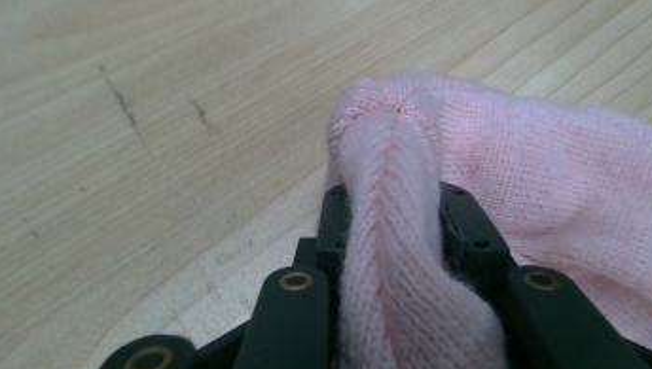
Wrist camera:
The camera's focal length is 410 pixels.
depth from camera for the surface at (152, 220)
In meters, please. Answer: Roughly 0.14 m.
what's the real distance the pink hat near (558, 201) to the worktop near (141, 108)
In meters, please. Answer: Straight line: 0.14 m.
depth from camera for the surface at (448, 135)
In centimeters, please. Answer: 11 cm or so.
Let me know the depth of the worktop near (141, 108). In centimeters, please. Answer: 15 cm, roughly.
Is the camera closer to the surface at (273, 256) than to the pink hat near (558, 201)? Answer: no
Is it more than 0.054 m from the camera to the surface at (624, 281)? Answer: yes
